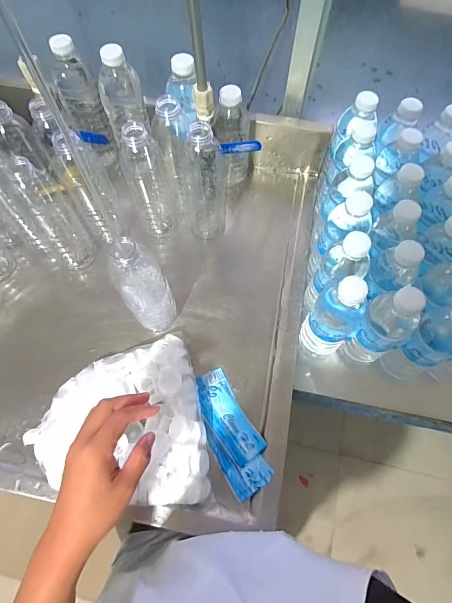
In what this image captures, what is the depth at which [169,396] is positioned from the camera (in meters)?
0.48

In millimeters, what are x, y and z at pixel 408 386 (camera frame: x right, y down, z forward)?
(288, 133, 575)

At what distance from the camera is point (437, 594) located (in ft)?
3.70

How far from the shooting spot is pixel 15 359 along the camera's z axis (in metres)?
0.59

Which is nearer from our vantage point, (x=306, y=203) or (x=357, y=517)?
(x=306, y=203)

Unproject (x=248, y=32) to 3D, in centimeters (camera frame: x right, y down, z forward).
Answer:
(3.6, -42.0, 56.8)

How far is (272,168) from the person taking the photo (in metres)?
0.68

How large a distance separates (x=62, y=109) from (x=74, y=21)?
14.0cm

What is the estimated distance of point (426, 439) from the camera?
4.273 ft

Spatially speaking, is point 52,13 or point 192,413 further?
point 52,13

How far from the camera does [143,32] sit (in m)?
0.62

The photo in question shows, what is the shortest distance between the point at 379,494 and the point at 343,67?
1.28 meters

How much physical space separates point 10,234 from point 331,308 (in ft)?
1.76

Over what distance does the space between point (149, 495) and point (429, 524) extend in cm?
119.9

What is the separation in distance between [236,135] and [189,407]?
1.361ft

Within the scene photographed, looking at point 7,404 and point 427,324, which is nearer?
point 427,324

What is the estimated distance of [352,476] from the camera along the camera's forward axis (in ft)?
4.18

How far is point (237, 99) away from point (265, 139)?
0.371 feet

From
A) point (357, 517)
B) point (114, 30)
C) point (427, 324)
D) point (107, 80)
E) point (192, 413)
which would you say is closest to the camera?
point (427, 324)

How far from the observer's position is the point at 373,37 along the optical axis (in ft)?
1.65

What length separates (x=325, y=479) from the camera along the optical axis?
4.147 ft

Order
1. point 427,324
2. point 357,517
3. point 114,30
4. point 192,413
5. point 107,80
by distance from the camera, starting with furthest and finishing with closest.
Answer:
point 357,517 > point 114,30 > point 107,80 > point 192,413 > point 427,324

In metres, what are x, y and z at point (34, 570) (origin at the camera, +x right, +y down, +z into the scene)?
(-0.159, 0.224, 0.303)
